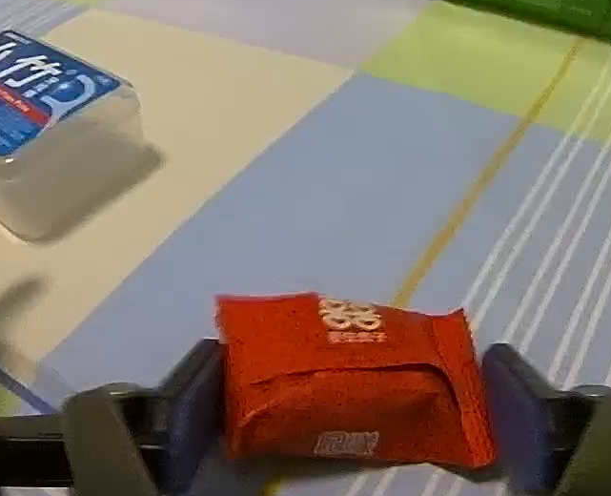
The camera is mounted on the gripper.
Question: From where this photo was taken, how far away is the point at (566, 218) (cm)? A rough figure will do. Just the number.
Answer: 20

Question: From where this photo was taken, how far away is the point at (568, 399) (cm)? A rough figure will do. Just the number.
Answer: 10

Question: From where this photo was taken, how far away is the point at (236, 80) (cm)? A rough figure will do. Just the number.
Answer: 27

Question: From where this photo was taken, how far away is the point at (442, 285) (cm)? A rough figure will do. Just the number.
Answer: 19

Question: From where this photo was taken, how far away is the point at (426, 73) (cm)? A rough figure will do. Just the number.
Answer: 27

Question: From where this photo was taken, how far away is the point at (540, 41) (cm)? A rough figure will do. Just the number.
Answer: 28

